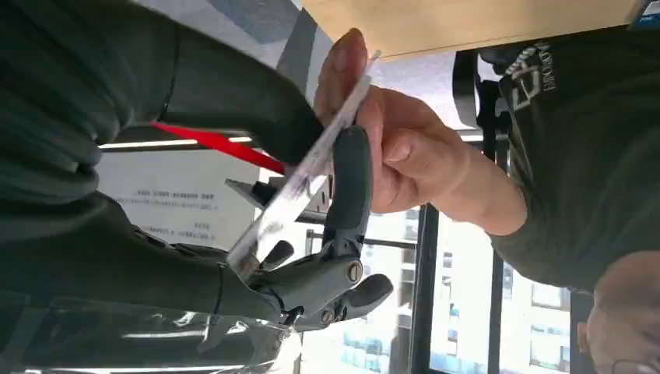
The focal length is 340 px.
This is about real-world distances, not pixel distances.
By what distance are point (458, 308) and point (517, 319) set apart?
467mm

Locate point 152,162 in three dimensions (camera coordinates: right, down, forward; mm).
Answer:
(-1836, -278, 3447)

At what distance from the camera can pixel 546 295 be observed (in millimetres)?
2719

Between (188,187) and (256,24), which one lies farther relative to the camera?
(188,187)

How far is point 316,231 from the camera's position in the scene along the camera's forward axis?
3.689 m

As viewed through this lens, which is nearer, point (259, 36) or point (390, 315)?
point (259, 36)

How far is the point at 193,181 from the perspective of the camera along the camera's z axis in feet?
10.490

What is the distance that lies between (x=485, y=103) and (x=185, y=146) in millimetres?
2971

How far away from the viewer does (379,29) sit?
49.4 centimetres

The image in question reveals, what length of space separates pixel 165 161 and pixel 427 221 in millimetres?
2652

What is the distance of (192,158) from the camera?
3.254m

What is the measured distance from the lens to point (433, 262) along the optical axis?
3.094 meters

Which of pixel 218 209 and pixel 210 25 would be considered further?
pixel 218 209

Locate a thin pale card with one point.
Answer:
[311, 167]

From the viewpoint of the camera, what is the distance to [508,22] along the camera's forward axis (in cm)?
45.9

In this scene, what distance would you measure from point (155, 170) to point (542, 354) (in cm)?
385.8

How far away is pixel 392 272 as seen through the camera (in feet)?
11.043

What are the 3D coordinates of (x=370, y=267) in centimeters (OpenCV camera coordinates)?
(40.7, 80.5, 347.3)
